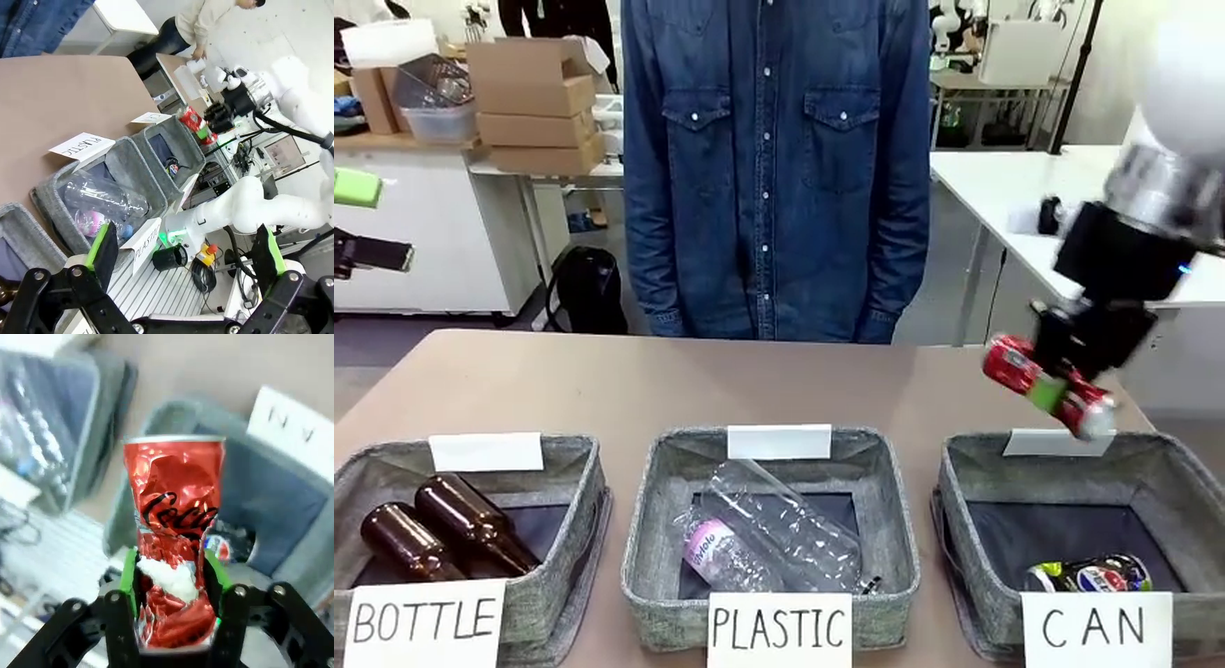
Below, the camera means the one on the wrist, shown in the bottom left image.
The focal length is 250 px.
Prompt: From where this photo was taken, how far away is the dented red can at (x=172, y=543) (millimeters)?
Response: It's roughly 115 millimeters from the lens.

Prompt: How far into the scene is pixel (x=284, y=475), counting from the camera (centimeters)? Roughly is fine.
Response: I'd estimate 31 centimeters.

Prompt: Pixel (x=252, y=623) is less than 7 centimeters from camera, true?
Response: No

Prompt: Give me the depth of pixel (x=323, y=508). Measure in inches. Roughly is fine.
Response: Roughly 12 inches from the viewpoint.

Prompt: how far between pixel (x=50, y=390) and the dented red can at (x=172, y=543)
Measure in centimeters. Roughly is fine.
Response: Just about 35 centimeters.

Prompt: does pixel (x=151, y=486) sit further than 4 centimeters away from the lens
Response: Yes

